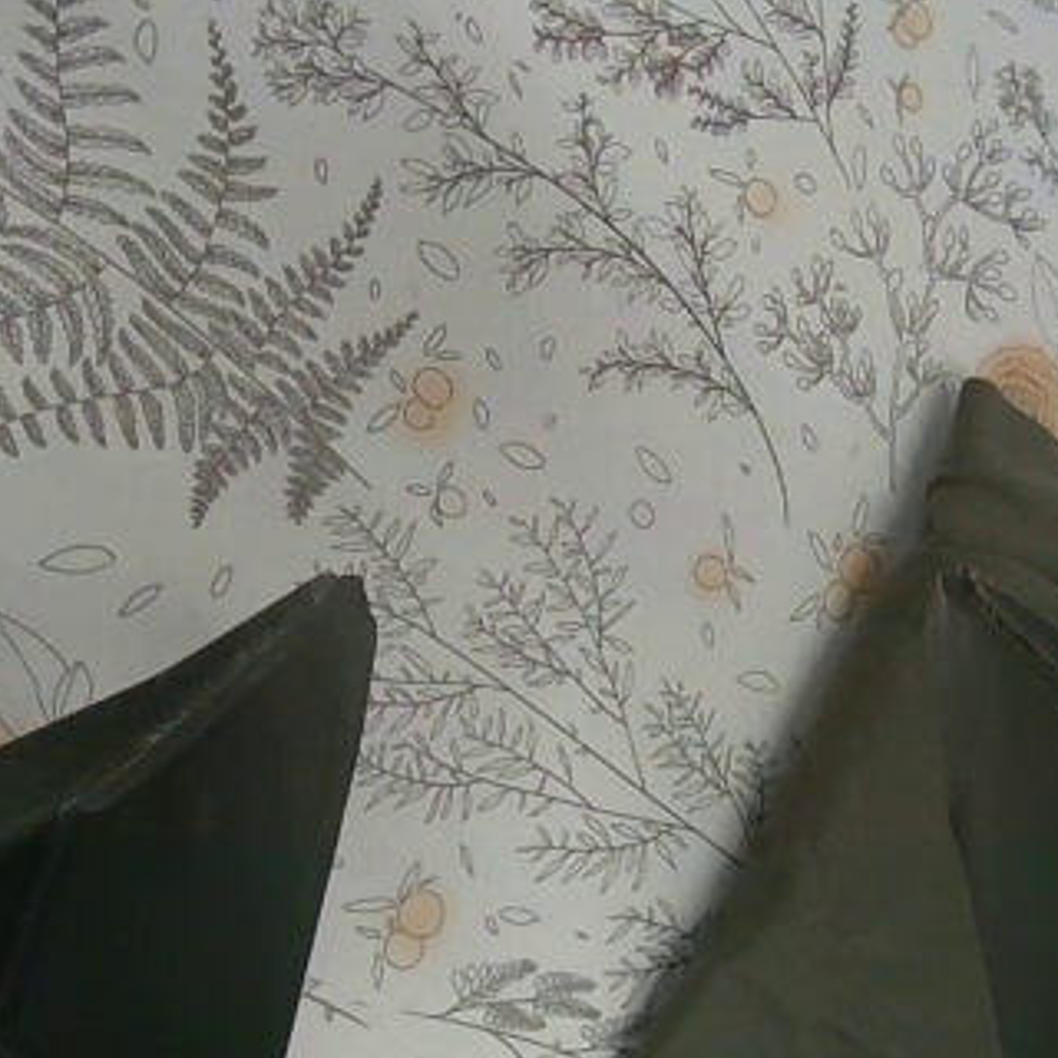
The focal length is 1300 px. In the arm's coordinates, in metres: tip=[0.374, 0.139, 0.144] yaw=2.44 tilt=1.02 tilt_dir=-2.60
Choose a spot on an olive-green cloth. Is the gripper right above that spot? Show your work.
Olive-green cloth: at (924, 953)
Spot straight below the gripper: (356, 567)
Gap right in the picture ≈ 0.126 m
Gap up in the picture ≈ -0.089 m
Picture right, in the arm's axes = (cos(yaw), sin(yaw)) = (cos(2.44), sin(2.44)) = (-0.764, 0.645)
Picture up, in the arm's axes = (-sin(yaw), cos(yaw)) = (-0.645, -0.764)
Move = gap right × picture right + gap up × picture up = 0.126 × (-0.764, 0.645) + (-0.089) × (-0.645, -0.764) = (-0.039, 0.149) m
Target = tip + move = (0.374, 0.139) + (-0.039, 0.149) = (0.335, 0.288) m
Length of the move = √((-0.039)² + 0.149²) = 0.154 m
Lined up (within 0.02 m)? 0.154 ≥ 0.02, so no
